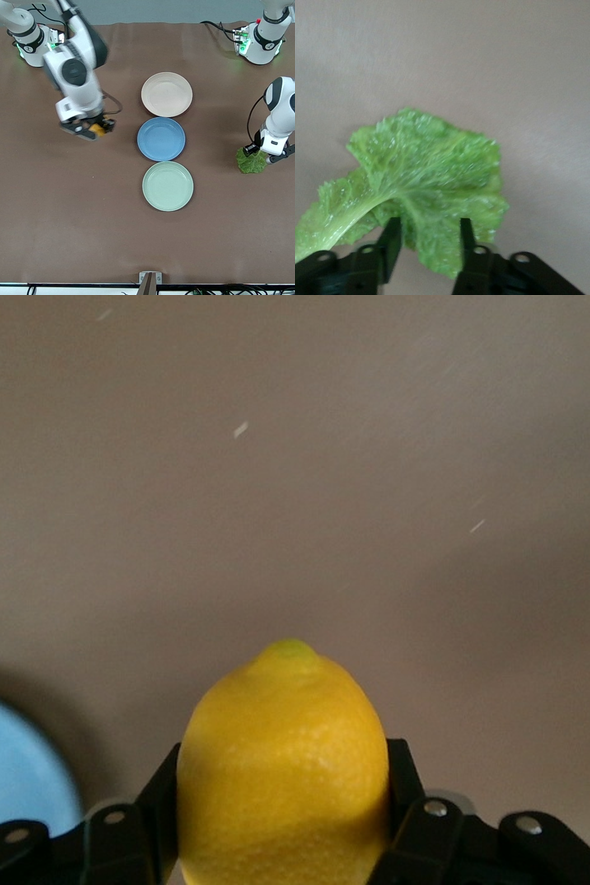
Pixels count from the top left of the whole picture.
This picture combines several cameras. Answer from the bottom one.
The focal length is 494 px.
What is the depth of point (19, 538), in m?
0.30
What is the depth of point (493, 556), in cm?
31.4
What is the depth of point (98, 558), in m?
0.30
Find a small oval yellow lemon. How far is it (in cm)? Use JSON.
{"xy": [281, 771], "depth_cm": 11.5}
